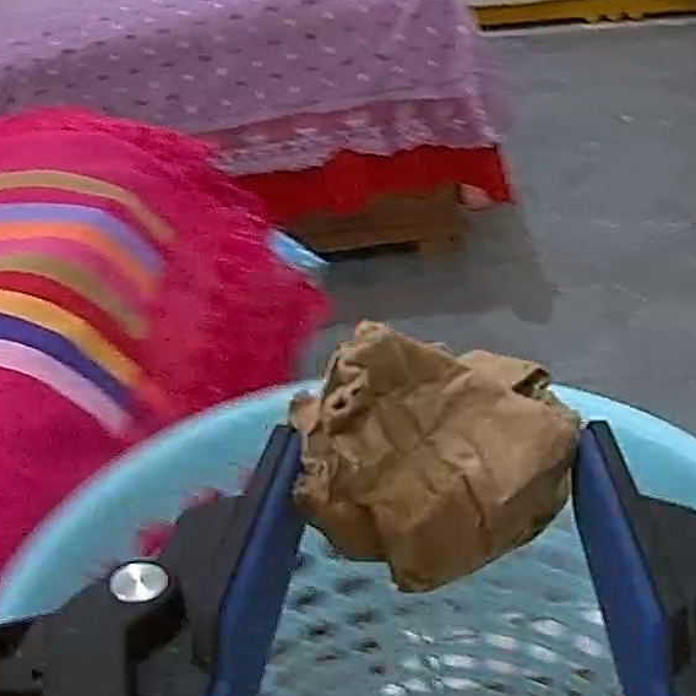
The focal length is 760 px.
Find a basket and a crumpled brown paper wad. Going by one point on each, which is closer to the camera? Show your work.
Basket: at (92, 542), depth ≈ 21.8 cm
Crumpled brown paper wad: at (434, 468), depth ≈ 11.0 cm
Depths: 11.0 < 21.8
Answer: crumpled brown paper wad
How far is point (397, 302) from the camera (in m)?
1.187
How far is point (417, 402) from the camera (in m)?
0.114
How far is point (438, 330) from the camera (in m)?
1.123
